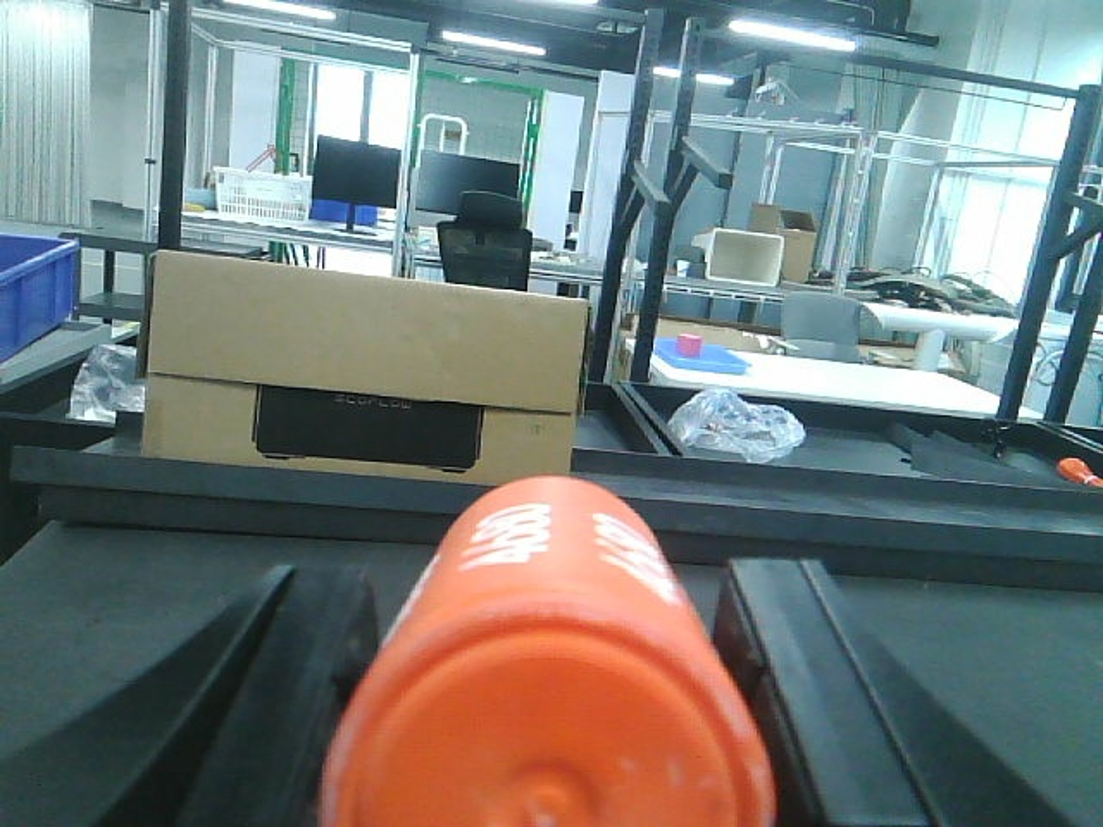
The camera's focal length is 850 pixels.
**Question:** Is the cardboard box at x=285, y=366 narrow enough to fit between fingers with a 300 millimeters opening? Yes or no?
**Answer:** yes

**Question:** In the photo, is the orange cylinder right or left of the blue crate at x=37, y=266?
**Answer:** right

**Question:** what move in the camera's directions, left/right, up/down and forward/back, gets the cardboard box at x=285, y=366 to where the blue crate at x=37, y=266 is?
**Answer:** 546 millimeters to the left; 167 millimeters up; 514 millimeters forward

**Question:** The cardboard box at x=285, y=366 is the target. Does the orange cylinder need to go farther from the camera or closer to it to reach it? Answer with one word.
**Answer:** farther

